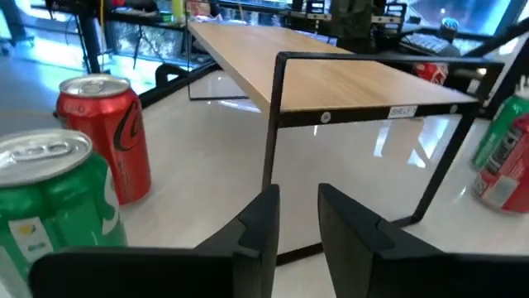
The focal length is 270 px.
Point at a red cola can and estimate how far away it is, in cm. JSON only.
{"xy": [432, 71], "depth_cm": 52.6}
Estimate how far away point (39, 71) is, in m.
2.948
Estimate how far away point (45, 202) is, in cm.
12.9
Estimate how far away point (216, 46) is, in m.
0.304
